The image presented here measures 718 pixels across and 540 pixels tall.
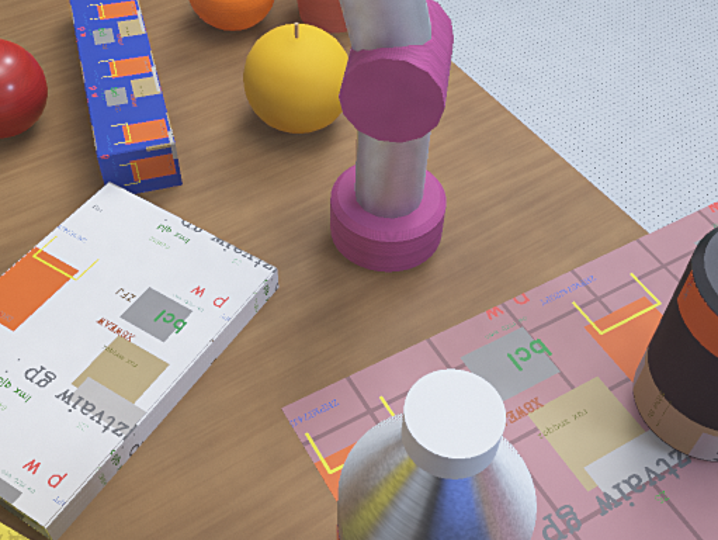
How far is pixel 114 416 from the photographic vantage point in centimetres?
44.4

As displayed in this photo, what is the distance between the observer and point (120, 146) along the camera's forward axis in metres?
0.540

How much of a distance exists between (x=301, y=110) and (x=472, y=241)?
0.137 meters

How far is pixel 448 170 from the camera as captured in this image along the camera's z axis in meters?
0.587

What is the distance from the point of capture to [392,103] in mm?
435

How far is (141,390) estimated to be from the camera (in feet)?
1.490

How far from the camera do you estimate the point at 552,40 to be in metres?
1.915

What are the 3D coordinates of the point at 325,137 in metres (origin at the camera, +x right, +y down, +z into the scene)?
(-0.023, -0.090, 0.605)

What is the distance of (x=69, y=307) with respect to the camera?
48.6 centimetres

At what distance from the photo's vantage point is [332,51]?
0.567 metres

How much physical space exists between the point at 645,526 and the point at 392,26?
270mm

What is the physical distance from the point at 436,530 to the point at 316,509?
17.1 cm

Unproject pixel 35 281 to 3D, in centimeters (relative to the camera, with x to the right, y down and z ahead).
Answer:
(-17.9, 0.7, 49.7)
